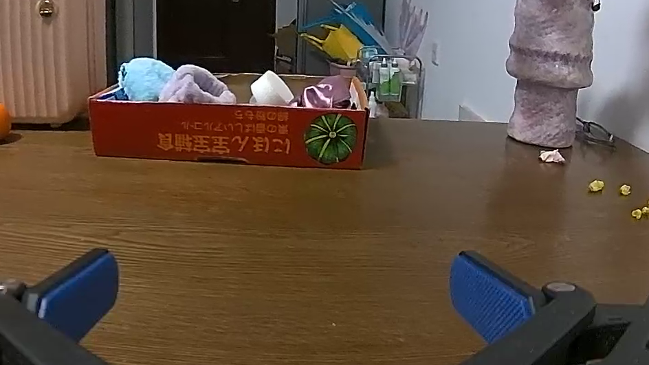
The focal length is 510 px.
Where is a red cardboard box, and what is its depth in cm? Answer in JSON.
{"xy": [228, 135], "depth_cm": 57.1}
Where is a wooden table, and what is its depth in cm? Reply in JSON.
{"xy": [285, 222], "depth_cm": 44.2}
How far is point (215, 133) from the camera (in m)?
0.571
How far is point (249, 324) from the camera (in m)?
0.299
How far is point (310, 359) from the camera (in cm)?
26.8
